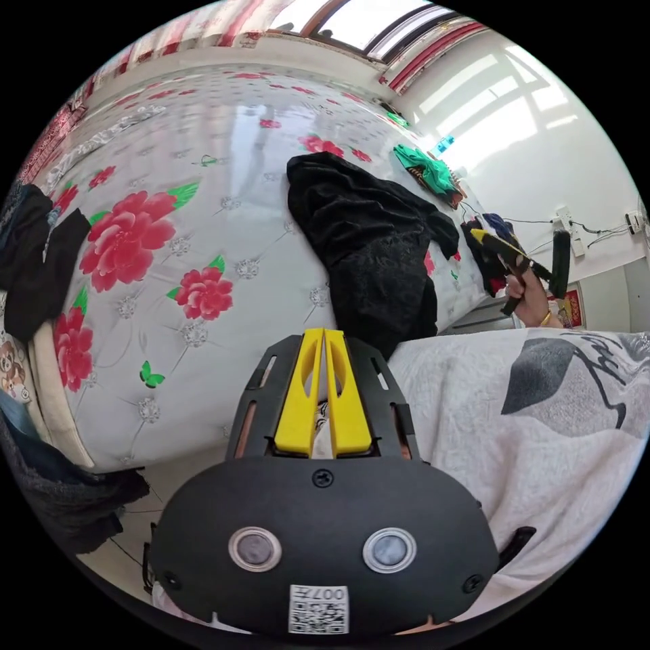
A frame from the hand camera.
How far do you reckon the spot at [229, 186] is from the spot at [273, 200], in centimetres?
9.6 centimeters
Camera-to-spot at [233, 168] range, in centimetres?
28.4 centimeters
Depth estimate for the spot at [487, 317], please. (Unit: centimetres)
116.8 centimeters
For this image, is the spot at [168, 393] less than 40 centimeters away from the camera? (Y/N)
Y
Nearer to camera: the spot at [374, 391], or the spot at [229, 186]?
the spot at [374, 391]
I'd like to know which is nearer the camera: the spot at [273, 200] or the spot at [172, 382].
the spot at [172, 382]
